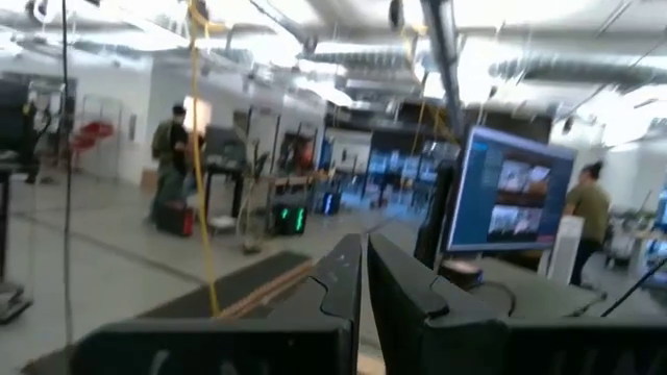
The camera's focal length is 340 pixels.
Query: Distance between the surface at (x=464, y=221) and the surface at (x=410, y=70) please
Report lengths in metres. Answer in JSON.
Result: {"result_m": 4.21}
Query: Distance between the surface at (x=79, y=92) and the surface at (x=134, y=150) please
Report lengths in metres. Answer in JSON.
Result: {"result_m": 1.23}
Query: Distance between the surface at (x=125, y=282) and the surface at (x=339, y=295) please
Report lengths in metres. Answer in JSON.
Result: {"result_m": 3.25}
Query: If I'm looking through this camera, how far away is the surface at (x=339, y=295) in metres? Answer in JSON.
Result: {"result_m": 0.06}
Query: What depth would a depth sensor at the camera report for the surface at (x=125, y=282) in metres? Answer in JSON.
Result: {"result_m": 2.72}
Query: the depth at the surface at (x=410, y=70) in metres? Answer in JSON.
Result: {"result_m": 4.81}
Query: Could you check if the surface at (x=297, y=68) is closer to the camera than 2 m? Answer in JSON.
Result: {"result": false}
